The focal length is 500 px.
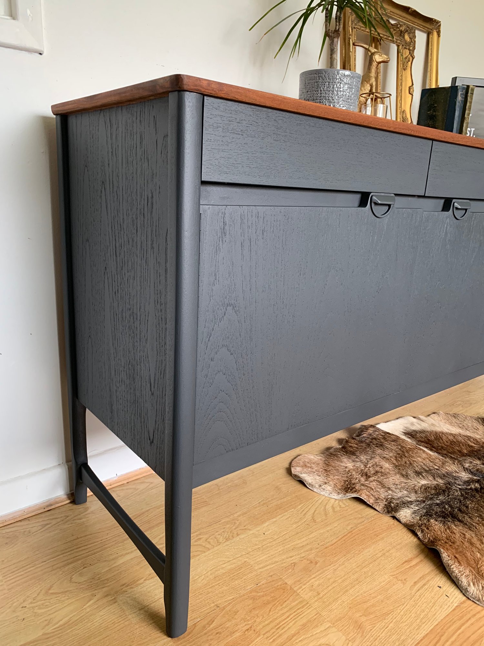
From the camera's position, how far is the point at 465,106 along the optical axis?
1.34 meters

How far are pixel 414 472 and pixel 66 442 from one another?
2.89 feet

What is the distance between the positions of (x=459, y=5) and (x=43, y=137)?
164 centimetres

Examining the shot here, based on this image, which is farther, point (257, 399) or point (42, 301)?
point (42, 301)

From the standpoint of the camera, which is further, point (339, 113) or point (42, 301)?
point (42, 301)

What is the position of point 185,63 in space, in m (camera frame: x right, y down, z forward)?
(-0.13, -0.60, 1.15)

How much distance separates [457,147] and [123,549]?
3.69ft

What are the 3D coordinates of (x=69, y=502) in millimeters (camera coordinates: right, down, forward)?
(-401, 416, 1152)

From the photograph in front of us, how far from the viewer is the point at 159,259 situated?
0.73 m

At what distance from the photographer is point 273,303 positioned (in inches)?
32.9

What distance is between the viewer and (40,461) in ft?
3.69

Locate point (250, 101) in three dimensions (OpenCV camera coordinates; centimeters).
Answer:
(1, -31, 69)

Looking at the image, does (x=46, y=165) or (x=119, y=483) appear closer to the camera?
(x=46, y=165)

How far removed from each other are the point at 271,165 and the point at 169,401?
1.28 ft

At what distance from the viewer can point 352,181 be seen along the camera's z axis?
35.1 inches

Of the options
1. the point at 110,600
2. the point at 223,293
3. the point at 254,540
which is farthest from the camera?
the point at 254,540

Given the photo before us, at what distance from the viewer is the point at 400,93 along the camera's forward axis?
166 centimetres

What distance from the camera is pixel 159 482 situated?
1253mm

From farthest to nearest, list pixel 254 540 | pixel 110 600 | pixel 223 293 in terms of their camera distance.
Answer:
pixel 254 540 → pixel 110 600 → pixel 223 293

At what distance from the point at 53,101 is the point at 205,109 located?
1.61 feet

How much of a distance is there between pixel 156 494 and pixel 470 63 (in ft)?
6.37

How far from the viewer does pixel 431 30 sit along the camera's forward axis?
1.71 m

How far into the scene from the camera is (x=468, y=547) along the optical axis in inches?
40.9
